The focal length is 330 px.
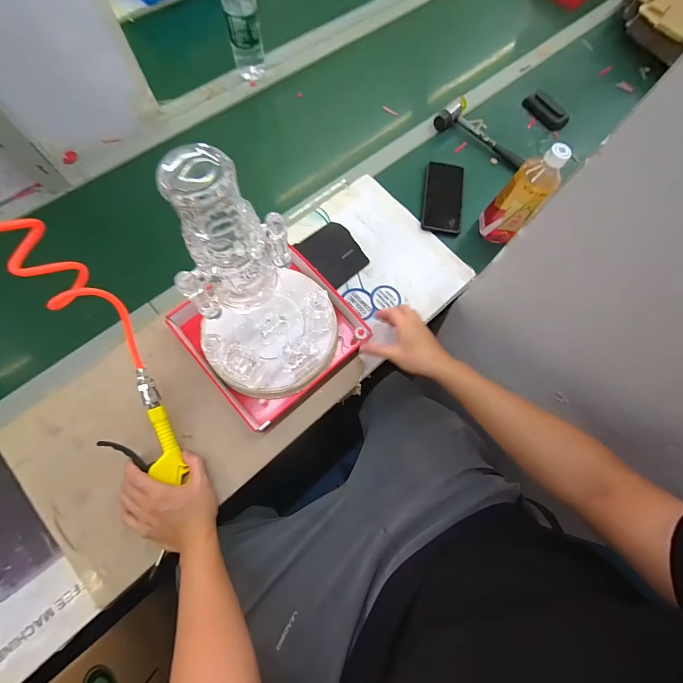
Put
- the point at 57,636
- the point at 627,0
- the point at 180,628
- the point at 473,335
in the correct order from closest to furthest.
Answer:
the point at 180,628, the point at 57,636, the point at 473,335, the point at 627,0

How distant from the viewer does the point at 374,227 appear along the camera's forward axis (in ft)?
2.097

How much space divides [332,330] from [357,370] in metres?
0.079

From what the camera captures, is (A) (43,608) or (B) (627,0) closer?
(A) (43,608)

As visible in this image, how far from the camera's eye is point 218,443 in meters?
0.515

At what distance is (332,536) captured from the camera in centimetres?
46.7

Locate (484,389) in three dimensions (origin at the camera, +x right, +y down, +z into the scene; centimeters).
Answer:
(18.4, 6.2, 41.9)

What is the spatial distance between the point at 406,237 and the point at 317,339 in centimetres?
28.6

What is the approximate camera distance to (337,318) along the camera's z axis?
566 mm

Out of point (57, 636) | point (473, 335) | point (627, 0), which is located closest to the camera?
point (57, 636)

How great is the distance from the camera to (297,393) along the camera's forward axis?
0.508 meters

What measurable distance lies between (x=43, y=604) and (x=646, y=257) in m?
0.900

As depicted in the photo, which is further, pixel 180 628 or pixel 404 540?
pixel 404 540

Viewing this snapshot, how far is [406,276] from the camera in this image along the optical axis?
612 millimetres

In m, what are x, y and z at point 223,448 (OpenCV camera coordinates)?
(-0.185, 0.168, 0.512)

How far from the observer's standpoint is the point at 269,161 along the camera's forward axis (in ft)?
2.555

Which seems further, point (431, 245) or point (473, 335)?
point (473, 335)

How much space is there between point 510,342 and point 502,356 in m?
0.037

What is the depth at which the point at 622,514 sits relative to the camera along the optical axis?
0.297m

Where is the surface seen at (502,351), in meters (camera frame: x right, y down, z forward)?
(0.339, 0.020, 0.685)

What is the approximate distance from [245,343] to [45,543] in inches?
14.93

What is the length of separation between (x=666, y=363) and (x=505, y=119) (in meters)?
0.749

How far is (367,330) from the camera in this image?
1.747 feet
